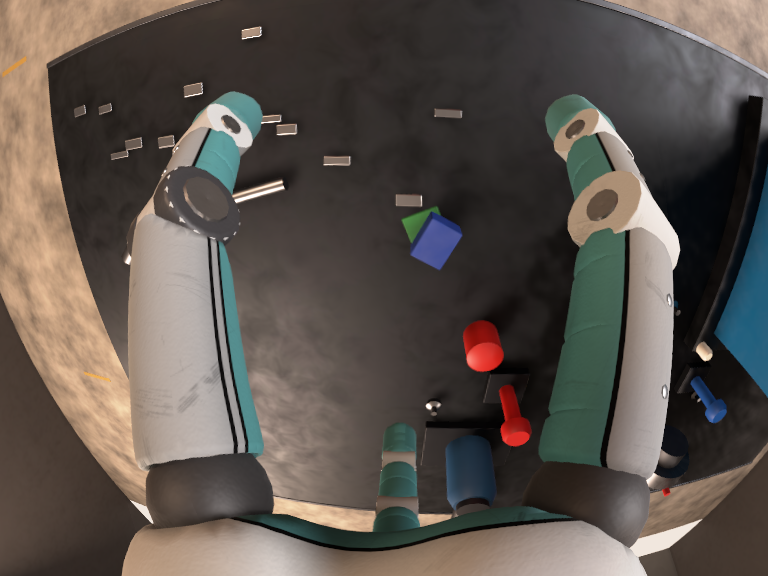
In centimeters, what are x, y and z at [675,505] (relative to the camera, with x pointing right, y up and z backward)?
(283.8, -211.8, -229.9)

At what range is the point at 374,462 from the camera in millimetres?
736

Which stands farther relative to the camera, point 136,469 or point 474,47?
point 136,469

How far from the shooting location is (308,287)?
536 millimetres

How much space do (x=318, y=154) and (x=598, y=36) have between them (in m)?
0.40

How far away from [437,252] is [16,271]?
2.82m

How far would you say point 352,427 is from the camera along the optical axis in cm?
68.2

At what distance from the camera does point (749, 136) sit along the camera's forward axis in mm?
327

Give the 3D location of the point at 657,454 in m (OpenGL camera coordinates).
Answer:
(0.037, -0.023, -0.036)

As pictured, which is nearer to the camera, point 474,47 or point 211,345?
point 211,345

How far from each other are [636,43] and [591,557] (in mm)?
550

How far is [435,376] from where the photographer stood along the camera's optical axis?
599 millimetres

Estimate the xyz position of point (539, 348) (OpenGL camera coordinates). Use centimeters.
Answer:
(25.4, -9.9, -55.6)

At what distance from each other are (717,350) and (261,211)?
2.959ft

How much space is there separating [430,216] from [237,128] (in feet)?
1.24

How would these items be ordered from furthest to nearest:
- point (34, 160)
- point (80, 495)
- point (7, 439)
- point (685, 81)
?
point (80, 495), point (7, 439), point (34, 160), point (685, 81)

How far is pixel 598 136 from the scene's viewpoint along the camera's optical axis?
70mm

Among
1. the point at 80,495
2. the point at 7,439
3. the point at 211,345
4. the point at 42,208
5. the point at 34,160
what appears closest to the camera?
the point at 211,345

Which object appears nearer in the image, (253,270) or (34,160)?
(253,270)

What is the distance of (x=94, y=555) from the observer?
224.6 cm

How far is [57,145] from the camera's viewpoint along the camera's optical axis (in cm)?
44.1

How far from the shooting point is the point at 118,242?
1.729 feet

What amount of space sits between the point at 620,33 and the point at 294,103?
43.7 cm
